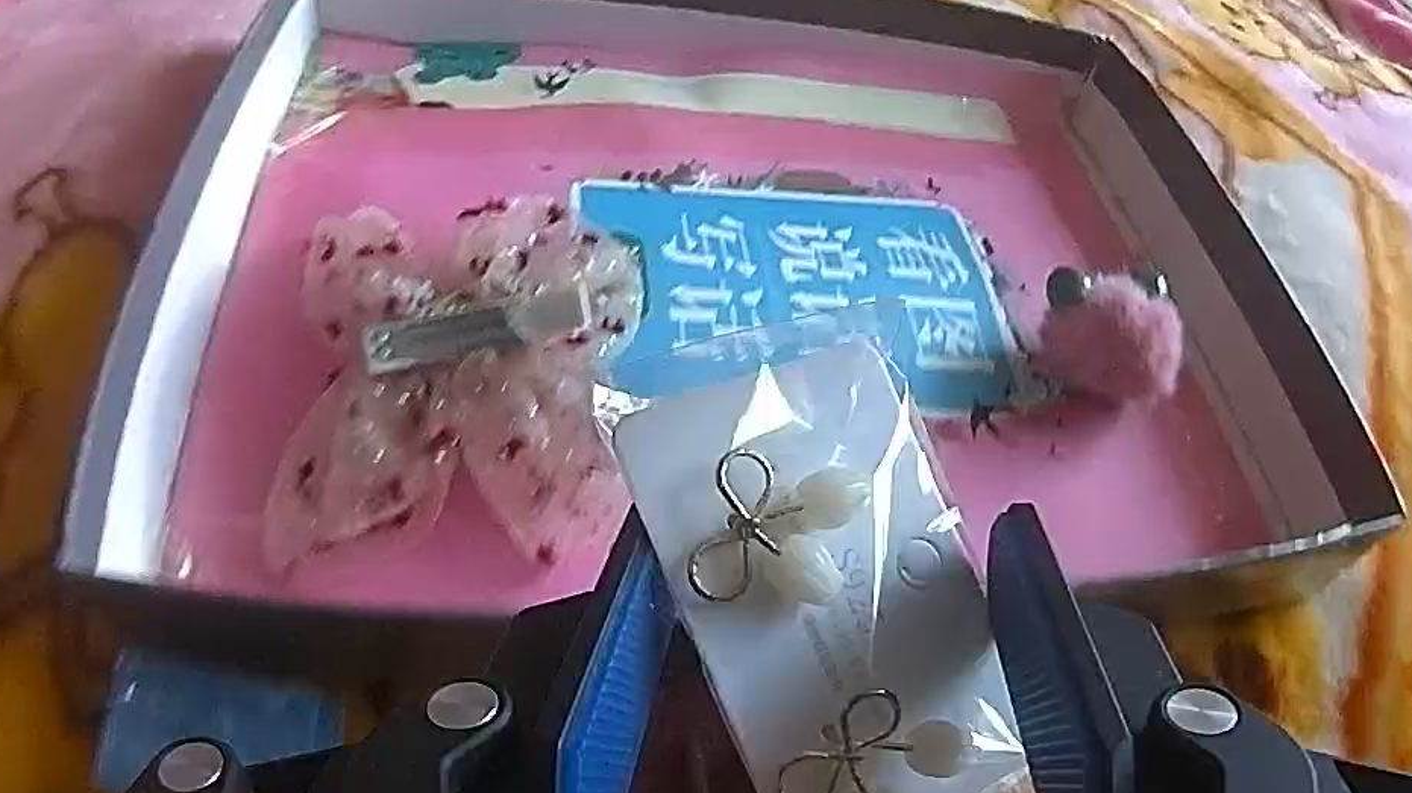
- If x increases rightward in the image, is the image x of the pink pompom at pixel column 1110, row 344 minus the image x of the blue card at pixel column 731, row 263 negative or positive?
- Positive.
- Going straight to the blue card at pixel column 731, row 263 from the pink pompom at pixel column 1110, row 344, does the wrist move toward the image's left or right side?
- Left.
